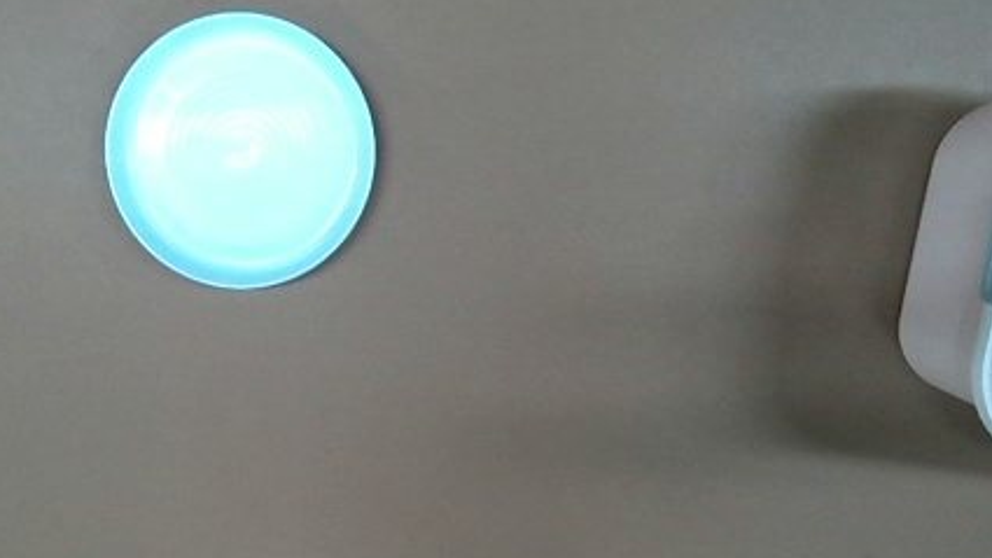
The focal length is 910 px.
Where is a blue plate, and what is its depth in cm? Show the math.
Position in the image: (241, 150)
Edge pixels: (241, 12), (241, 288)
Apparent size = 288 - 12 = 276 px
Real size ≈ 18.4 cm
Depth = focal length · real size / apparent size = 910 · 18.4 / 276 = 60.7 cm
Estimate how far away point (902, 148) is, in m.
0.609
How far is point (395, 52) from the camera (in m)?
0.614
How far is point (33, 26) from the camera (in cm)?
62.0
